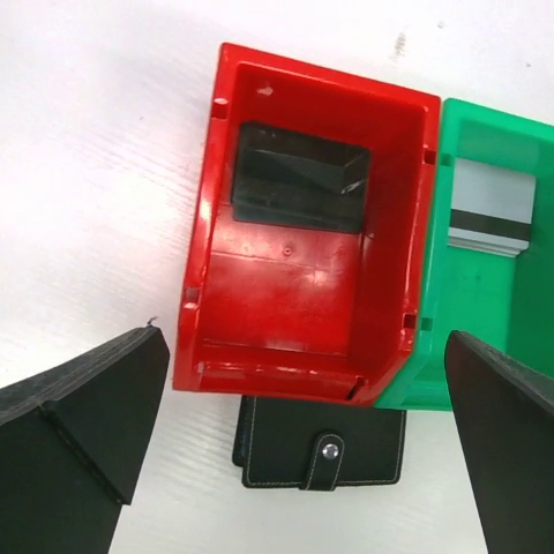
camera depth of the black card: 32.0 cm
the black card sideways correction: 0.9 cm left
